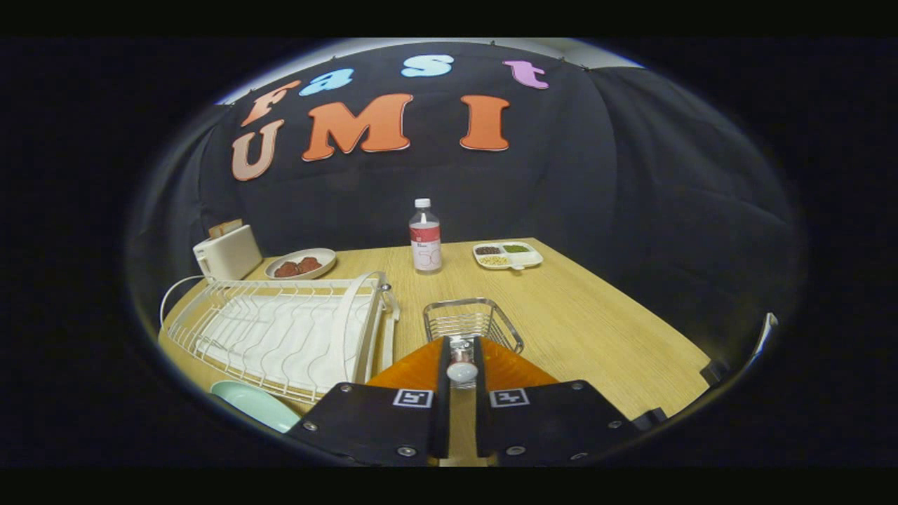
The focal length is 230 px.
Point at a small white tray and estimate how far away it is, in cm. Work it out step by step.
Location: (528, 258)
Endpoints: (473, 255), (541, 255)
Apparent size = 541 - 473 = 68 px
Actual size: about 16.9 cm
Distance = focal length * actual size / apparent size = 230 * 16.9 / 68 = 57.2 cm
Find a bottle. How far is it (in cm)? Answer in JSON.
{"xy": [425, 223], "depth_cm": 43.8}
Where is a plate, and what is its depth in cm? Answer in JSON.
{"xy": [325, 257], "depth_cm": 54.4}
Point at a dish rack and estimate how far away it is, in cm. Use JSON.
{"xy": [282, 332], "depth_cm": 27.2}
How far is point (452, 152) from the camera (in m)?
0.57
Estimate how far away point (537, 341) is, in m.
0.28
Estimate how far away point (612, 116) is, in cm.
50.8
